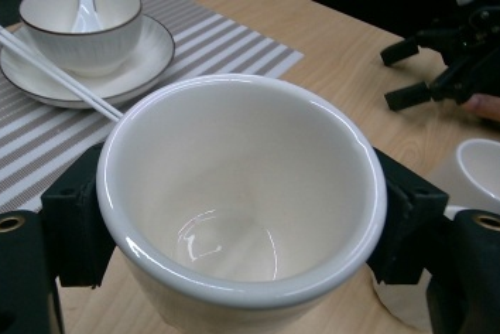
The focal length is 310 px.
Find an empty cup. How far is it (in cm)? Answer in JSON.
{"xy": [243, 197], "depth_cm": 13.3}
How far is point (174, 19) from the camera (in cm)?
44.1
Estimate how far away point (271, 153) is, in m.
0.11
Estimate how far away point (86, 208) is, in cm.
7.4
